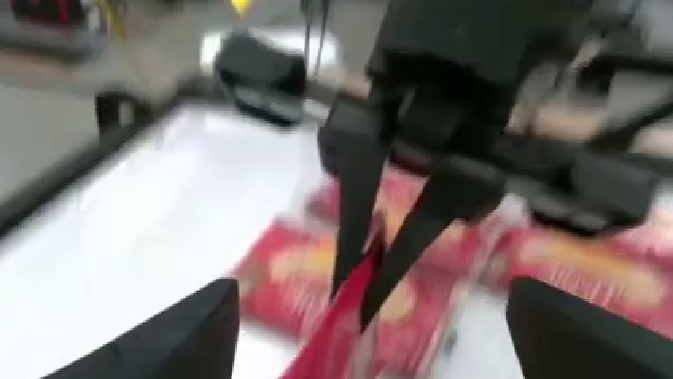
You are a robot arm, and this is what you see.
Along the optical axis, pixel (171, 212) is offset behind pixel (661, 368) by 405 mm.
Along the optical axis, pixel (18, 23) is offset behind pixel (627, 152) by 3246 mm.
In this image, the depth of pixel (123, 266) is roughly 401 mm.
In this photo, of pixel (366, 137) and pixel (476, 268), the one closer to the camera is pixel (366, 137).
